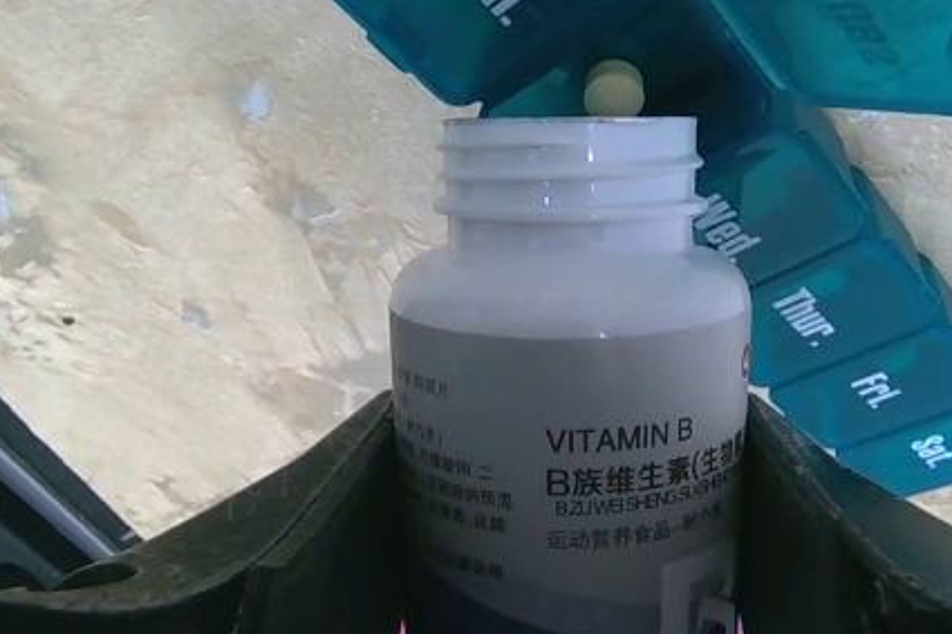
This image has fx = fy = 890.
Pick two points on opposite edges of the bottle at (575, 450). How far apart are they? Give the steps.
True size ≈ 4.4 cm
Edge pixels: (401, 453), (739, 448)
Apparent size = sqrt((739 - 401)^2 + (453 - 448)^2) = 338 px
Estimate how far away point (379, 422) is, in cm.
12.2
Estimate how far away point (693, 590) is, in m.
0.112
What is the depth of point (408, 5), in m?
0.117
